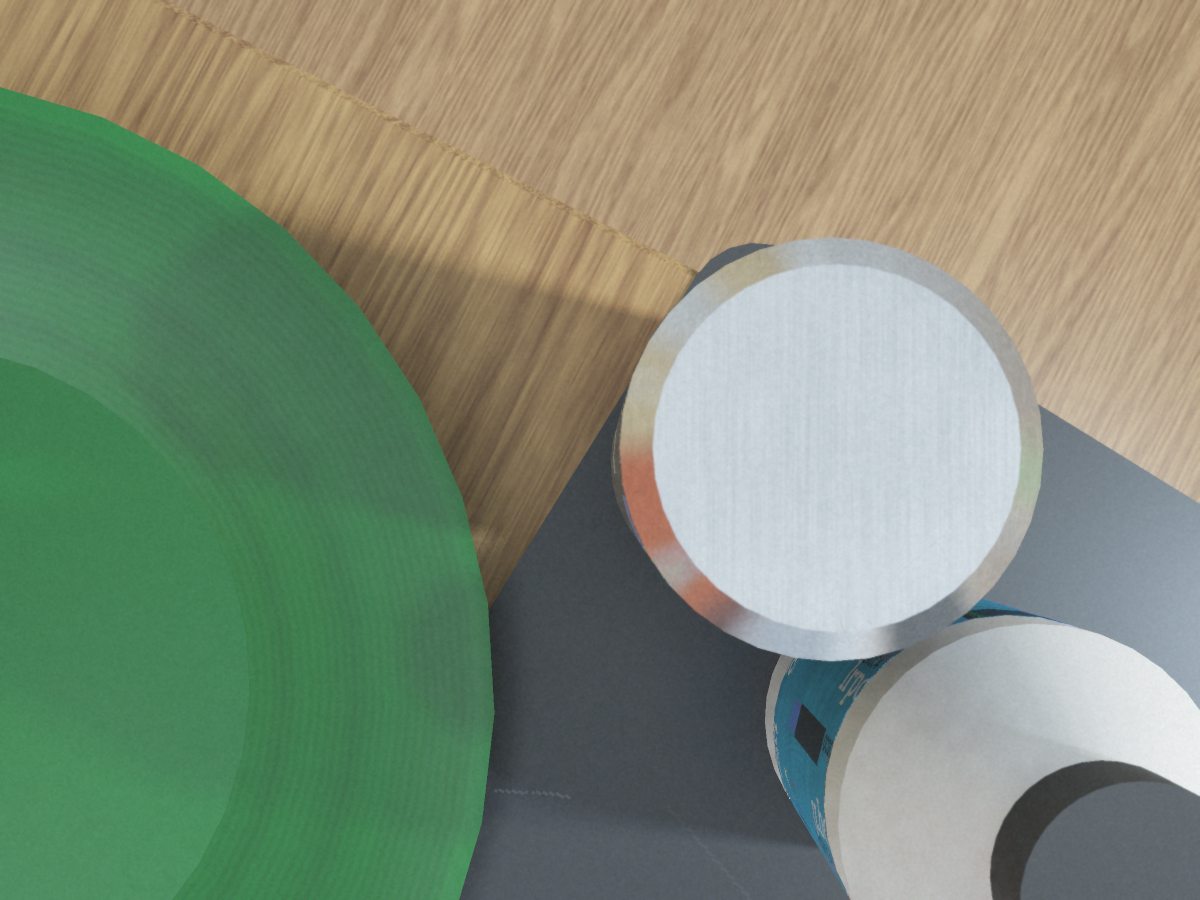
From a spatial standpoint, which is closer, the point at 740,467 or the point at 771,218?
the point at 740,467

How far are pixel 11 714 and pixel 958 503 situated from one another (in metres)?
0.220

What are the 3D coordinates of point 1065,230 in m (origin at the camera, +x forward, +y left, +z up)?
(0.917, -0.307, 0.145)

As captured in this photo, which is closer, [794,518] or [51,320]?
[794,518]

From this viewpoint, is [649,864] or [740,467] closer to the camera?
[740,467]

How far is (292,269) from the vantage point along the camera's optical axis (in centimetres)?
28.5

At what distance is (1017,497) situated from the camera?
17.0 cm

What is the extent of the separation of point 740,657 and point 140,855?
0.446 feet

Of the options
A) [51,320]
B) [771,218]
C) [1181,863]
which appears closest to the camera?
[1181,863]

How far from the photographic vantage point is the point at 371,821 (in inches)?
11.36

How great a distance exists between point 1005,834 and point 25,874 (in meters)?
0.217

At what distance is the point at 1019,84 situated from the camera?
0.920 meters

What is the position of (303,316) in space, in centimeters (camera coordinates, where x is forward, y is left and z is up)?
(28.7, 6.1, 2.8)

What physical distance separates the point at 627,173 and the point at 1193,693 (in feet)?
2.193

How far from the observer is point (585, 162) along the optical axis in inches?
36.16

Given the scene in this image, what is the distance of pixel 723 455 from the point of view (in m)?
0.170

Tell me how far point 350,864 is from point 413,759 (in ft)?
0.086

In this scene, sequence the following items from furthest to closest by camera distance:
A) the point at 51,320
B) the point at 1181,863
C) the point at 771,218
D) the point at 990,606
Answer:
the point at 771,218
the point at 51,320
the point at 990,606
the point at 1181,863

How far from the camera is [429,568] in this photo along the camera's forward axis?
0.286m

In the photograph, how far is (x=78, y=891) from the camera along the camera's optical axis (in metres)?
0.298

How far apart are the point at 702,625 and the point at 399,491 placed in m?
0.072

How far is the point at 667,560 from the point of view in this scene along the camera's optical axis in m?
0.172

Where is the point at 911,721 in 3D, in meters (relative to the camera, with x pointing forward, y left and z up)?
(0.204, -0.046, -0.040)
